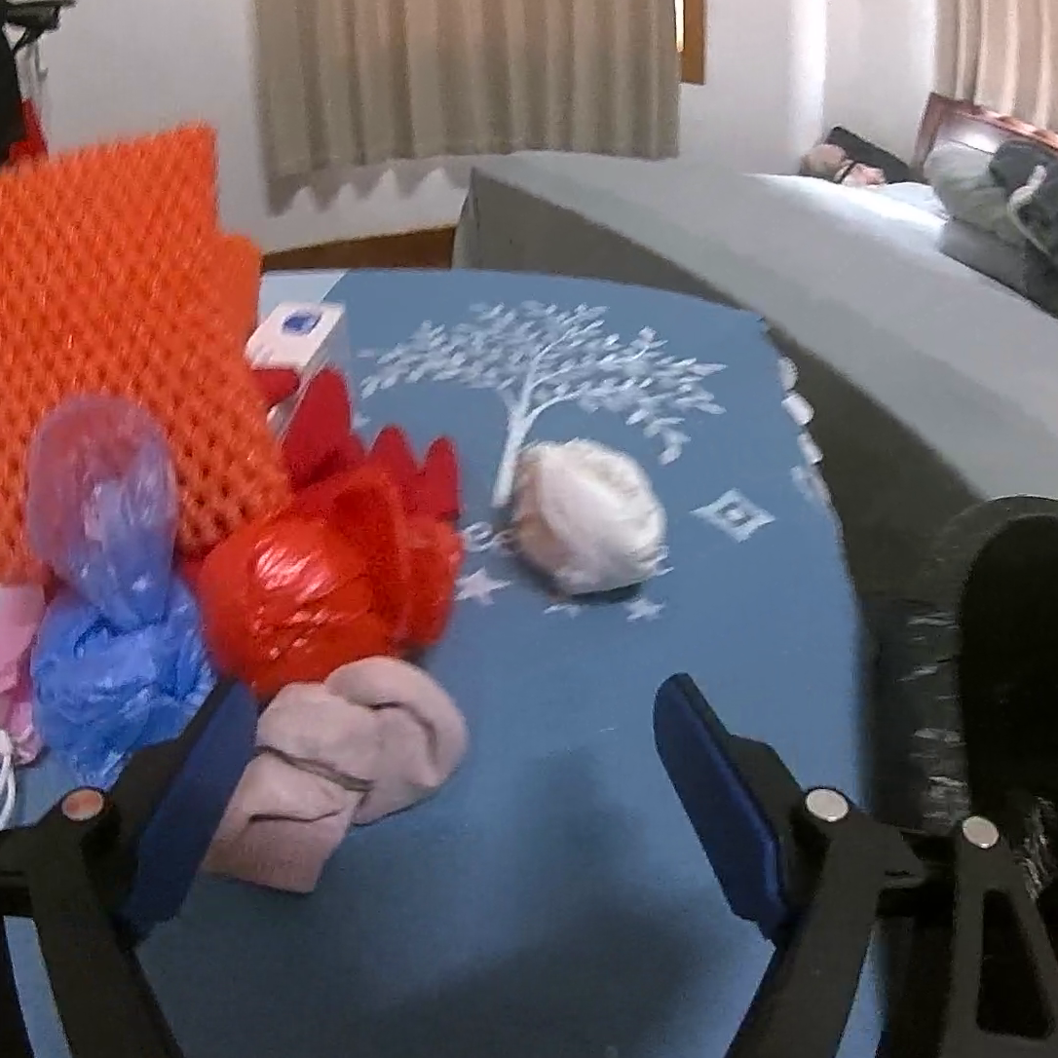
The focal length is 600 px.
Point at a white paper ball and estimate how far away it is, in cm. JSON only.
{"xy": [591, 517], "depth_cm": 17.8}
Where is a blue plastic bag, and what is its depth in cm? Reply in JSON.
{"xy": [114, 634], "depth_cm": 14.7}
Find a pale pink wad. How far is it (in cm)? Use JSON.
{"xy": [348, 761], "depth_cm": 12.5}
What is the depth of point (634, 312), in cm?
38.6
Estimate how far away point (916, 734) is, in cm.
12.4
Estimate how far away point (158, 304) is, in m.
0.15
